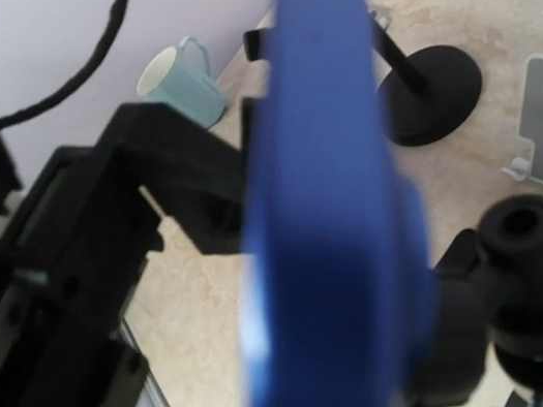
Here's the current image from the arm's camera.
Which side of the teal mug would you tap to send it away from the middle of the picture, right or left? Right.
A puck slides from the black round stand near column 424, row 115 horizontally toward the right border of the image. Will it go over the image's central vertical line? No.
